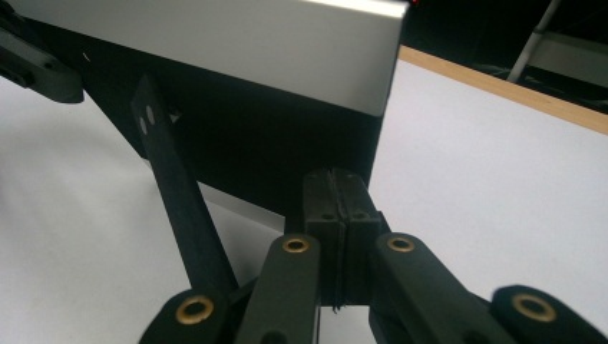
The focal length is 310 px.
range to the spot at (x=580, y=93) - 147.1 centimeters
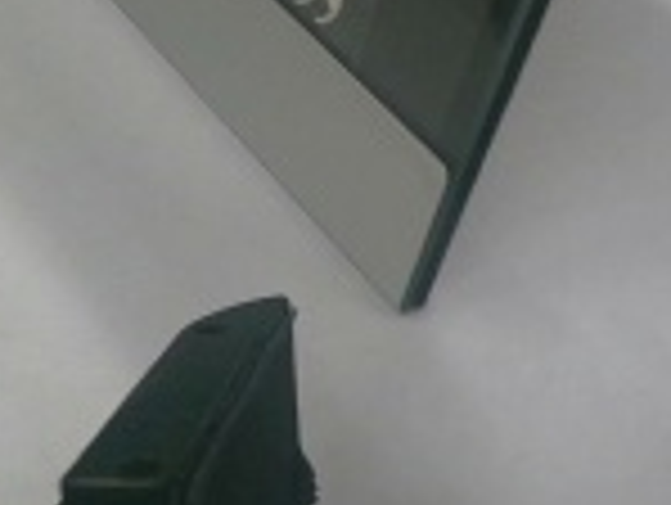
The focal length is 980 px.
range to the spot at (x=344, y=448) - 14.0 centimeters
